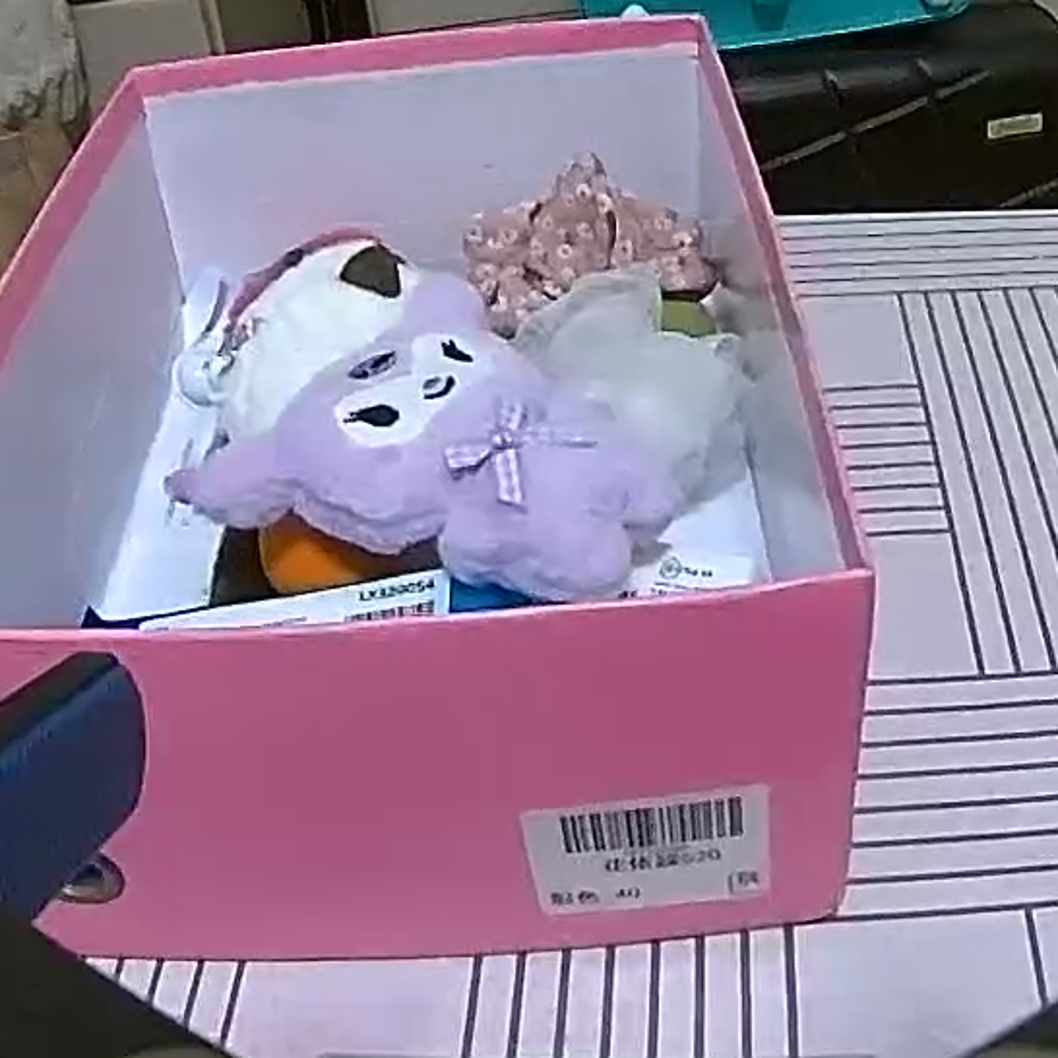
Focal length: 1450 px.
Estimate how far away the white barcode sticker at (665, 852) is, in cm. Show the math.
Real span ≈ 4.8 cm
Edge pixels: (530, 868), (767, 841)
Span in pixels = √((767 - 530)² + (868 - 841)²) = 239 px
Distance from the camera = focal length × real span / span in pixels = 1450 × 4.8 / 239 = 29.1 cm
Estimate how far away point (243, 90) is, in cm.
47.9
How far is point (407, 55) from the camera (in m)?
0.47
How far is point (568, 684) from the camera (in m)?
0.25
